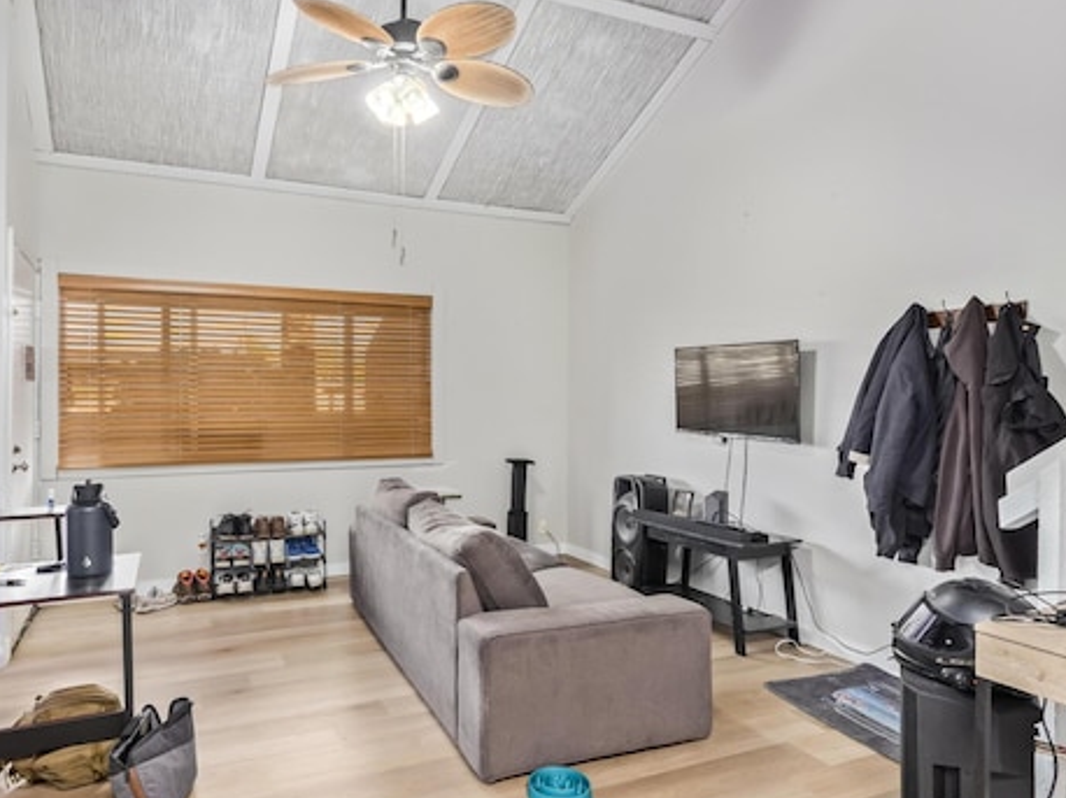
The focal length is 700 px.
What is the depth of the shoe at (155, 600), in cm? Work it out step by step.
Opposite edges: (133, 605), (175, 595)
Physical size across the view ~ 27.2 cm
Size in pixels = sqrt((175 - 133)**2 + (605 - 595)**2) = 43 px
Depth = focal length * physical size / size in pixels = 700 * 27.2 / 43 = 442.8 cm
